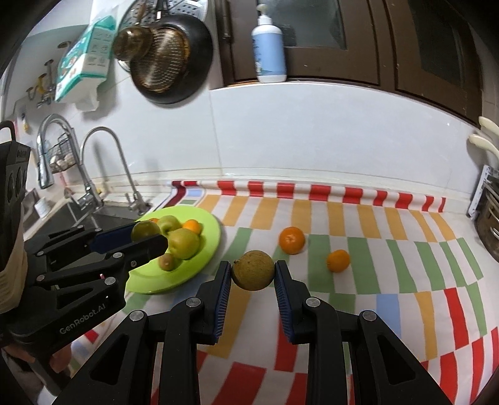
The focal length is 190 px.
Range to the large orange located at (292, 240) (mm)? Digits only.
275
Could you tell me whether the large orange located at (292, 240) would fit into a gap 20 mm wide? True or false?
False
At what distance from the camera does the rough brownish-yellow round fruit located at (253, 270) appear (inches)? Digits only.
4.3
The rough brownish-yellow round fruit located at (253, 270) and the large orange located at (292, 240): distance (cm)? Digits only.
17.5
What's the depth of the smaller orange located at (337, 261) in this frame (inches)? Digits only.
9.5
